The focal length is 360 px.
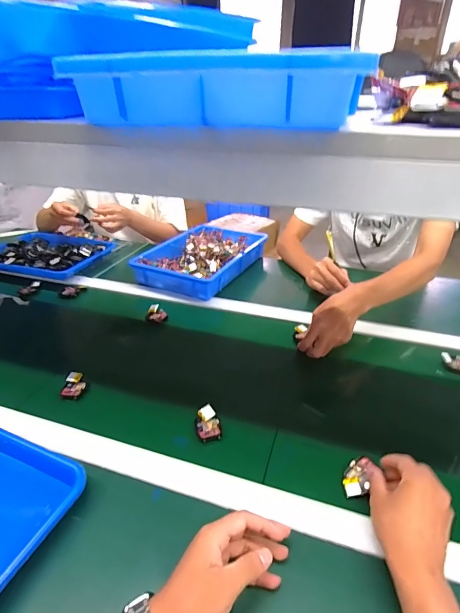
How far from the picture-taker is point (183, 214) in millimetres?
1250

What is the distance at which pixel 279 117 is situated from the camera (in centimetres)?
24.5

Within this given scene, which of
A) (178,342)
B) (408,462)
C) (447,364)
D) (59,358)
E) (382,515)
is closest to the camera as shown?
(382,515)

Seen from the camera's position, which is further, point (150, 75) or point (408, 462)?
point (408, 462)

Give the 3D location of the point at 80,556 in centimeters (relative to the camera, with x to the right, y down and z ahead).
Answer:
(-16.7, 28.0, 40.7)

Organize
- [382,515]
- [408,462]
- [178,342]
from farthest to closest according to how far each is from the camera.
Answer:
[178,342]
[408,462]
[382,515]

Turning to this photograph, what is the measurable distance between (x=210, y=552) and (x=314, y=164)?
35.2 cm

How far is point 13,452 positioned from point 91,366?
899mm

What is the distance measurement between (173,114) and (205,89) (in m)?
0.030

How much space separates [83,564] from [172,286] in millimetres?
580

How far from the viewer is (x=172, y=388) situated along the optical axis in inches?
48.48

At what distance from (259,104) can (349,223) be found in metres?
0.836

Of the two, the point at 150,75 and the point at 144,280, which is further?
the point at 144,280

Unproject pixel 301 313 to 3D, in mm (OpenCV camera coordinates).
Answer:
(163, 16, 836)

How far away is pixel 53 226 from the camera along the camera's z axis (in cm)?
120.0

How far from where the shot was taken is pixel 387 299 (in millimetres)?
716

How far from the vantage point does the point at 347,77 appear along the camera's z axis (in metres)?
0.225

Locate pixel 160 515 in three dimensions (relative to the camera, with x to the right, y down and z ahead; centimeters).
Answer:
(-8.3, 25.1, 43.8)

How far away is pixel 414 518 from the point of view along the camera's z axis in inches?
14.10

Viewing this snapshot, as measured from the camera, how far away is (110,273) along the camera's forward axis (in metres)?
1.050

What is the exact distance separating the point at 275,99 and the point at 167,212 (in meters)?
1.027

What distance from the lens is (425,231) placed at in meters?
0.796

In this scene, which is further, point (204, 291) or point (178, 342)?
point (178, 342)
